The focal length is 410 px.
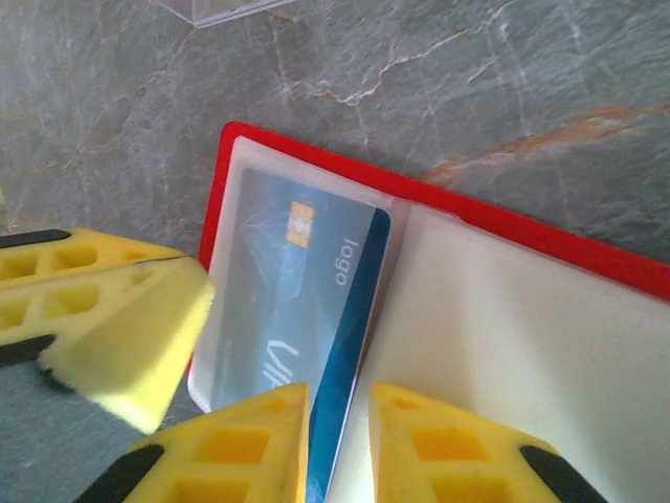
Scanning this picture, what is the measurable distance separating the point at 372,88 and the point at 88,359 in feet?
0.295

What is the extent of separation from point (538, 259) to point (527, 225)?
0.041ft

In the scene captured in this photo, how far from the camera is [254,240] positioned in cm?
11.8

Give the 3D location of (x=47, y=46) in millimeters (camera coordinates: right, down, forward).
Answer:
(-166, -115, 231)

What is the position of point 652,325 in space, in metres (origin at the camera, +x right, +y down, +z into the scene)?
(0.051, 0.013, 0.066)

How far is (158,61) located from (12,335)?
0.127 metres

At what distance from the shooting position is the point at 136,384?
90 mm

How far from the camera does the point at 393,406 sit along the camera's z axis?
7.8cm

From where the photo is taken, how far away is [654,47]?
71 millimetres

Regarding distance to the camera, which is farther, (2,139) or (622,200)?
(2,139)

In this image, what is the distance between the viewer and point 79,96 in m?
0.212

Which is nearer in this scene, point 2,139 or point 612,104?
point 612,104

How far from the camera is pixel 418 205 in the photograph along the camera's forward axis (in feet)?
0.301

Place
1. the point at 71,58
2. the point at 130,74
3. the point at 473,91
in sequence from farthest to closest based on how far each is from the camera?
the point at 71,58 → the point at 130,74 → the point at 473,91

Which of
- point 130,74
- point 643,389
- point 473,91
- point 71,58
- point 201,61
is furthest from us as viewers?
point 71,58

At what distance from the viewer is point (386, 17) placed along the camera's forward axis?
10.2 cm

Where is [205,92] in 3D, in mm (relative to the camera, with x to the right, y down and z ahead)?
(-48, -56, 147)

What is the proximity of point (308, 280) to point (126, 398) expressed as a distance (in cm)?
4.8

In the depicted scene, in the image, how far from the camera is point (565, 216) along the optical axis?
81mm

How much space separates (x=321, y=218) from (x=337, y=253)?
10mm

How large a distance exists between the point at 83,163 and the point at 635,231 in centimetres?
24.0

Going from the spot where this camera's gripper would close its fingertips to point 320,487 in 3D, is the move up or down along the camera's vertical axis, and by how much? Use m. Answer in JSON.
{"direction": "down", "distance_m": 0.026}

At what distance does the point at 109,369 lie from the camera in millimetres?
84

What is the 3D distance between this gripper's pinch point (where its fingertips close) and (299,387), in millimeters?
13

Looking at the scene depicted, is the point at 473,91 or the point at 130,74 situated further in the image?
the point at 130,74

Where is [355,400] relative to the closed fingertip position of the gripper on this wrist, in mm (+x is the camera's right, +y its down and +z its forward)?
(3, 1, 4)

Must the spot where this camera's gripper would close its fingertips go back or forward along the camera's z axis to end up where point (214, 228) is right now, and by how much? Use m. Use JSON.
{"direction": "forward", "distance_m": 0.052}
